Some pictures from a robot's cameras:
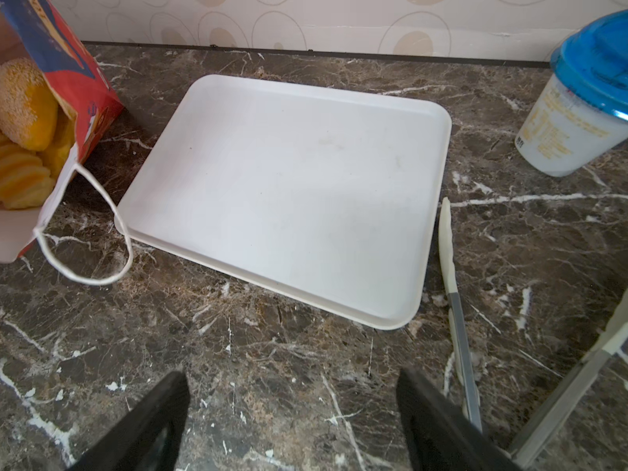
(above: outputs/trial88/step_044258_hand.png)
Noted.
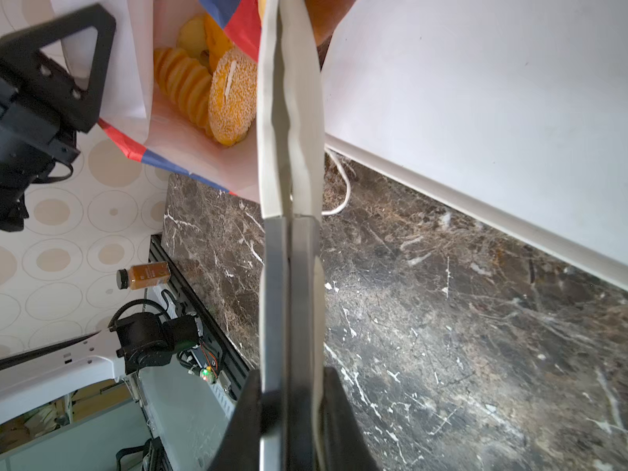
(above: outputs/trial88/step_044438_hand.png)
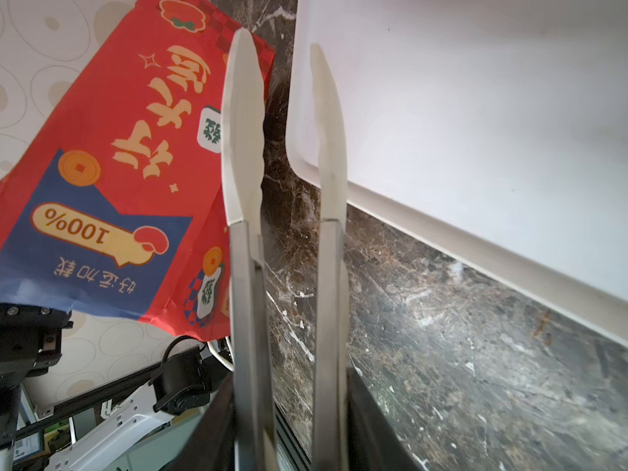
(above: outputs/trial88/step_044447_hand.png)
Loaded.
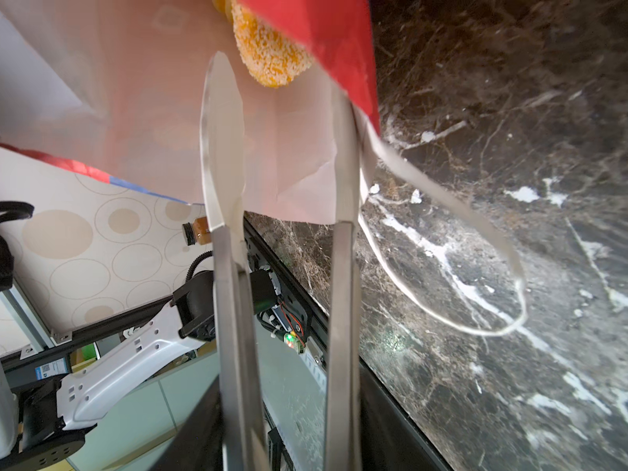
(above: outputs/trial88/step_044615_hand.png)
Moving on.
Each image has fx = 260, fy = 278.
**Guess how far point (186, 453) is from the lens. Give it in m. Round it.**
0.06 m

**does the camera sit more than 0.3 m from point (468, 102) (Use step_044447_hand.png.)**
No

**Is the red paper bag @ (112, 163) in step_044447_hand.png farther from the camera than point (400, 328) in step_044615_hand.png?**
No

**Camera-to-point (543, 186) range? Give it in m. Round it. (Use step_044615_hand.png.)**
0.14 m

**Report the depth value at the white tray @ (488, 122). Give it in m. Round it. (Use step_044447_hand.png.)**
0.15 m

